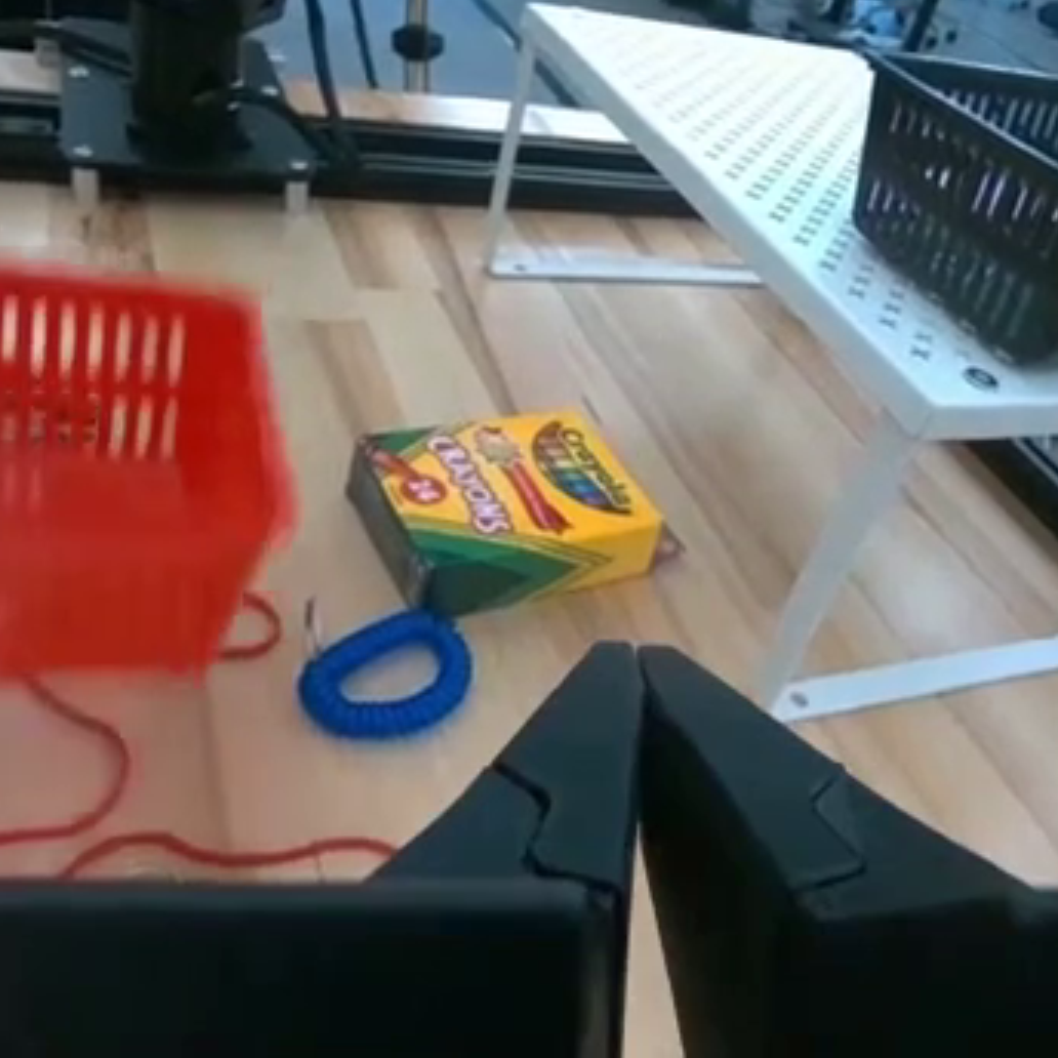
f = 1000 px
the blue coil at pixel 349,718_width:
0.05 meters
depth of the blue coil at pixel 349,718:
0.30 meters
